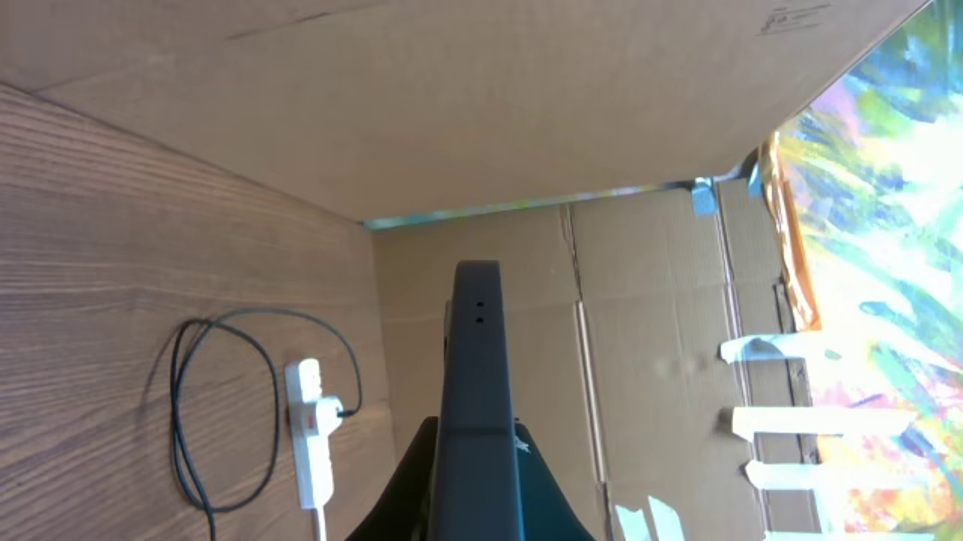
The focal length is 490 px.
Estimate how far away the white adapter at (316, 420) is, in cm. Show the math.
True size ≈ 20.7 cm
Endpoints: (310, 359), (325, 502)
Size in pixels = √((325 − 310)² + (502 − 359)²) = 144 px
Distance = focal length × true size ÷ size in pixels = 490 × 20.7 ÷ 144 = 70.4 cm
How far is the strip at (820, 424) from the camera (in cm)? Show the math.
True size ≈ 32.0 cm
Endpoints: (733, 424), (908, 424)
Size in pixels = 908 − 733 = 175 px
Distance = focal length × true size ÷ size in pixels = 490 × 32.0 ÷ 175 = 89.6 cm
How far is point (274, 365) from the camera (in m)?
0.667
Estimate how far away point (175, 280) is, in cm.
50.9
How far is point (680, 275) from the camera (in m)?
0.997
